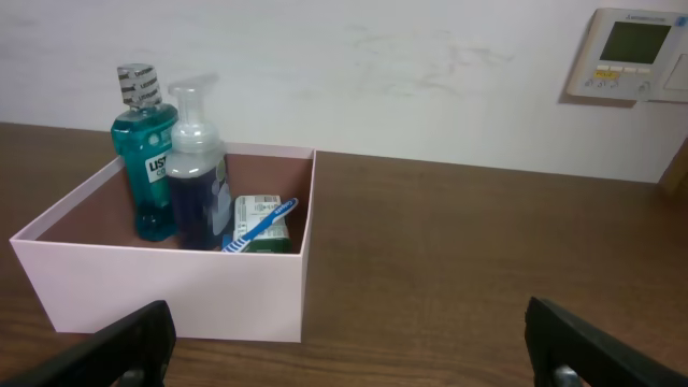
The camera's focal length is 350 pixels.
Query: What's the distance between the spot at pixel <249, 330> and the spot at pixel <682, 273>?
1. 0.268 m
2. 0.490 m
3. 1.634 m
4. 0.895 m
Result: 2
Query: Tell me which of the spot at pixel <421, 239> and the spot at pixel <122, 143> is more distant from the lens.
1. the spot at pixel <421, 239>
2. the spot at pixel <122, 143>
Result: 1
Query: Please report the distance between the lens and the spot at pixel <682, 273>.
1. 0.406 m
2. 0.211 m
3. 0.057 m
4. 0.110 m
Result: 1
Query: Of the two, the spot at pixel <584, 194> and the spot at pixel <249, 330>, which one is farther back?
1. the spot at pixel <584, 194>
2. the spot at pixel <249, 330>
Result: 1
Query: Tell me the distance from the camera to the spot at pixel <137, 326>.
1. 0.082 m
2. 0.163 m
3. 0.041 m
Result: 1
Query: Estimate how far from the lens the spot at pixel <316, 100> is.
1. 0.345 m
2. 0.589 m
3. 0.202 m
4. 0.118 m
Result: 2
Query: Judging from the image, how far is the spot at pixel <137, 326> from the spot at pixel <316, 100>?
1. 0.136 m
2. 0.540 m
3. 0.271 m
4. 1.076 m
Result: 2
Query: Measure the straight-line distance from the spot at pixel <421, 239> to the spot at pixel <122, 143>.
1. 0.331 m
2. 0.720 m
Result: 1
